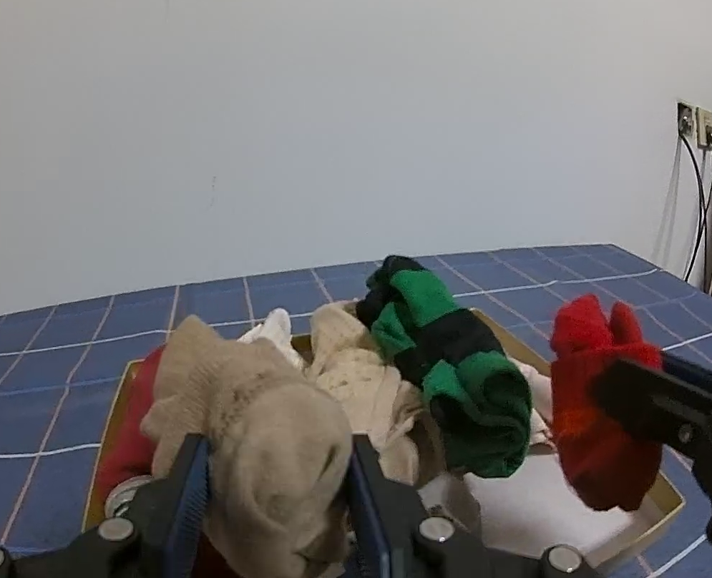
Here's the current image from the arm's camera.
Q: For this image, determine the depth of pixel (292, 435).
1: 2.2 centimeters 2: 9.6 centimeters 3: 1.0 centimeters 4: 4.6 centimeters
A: 2
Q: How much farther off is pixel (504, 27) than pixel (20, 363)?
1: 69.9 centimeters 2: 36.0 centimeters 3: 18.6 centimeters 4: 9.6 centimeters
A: 3
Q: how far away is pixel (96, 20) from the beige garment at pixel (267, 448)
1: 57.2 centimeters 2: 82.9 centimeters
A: 1
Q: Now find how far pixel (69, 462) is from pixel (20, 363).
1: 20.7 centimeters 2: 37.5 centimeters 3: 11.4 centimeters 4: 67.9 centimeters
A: 1
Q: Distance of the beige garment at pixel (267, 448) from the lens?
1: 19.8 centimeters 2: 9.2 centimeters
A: 2
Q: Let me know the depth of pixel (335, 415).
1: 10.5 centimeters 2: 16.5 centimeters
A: 1
